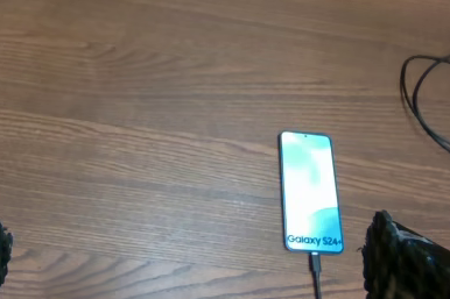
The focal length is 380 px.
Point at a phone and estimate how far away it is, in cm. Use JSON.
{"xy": [313, 226], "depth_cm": 47.6}
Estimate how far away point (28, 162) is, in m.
0.459
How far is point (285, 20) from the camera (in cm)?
63.2
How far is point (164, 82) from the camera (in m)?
0.540
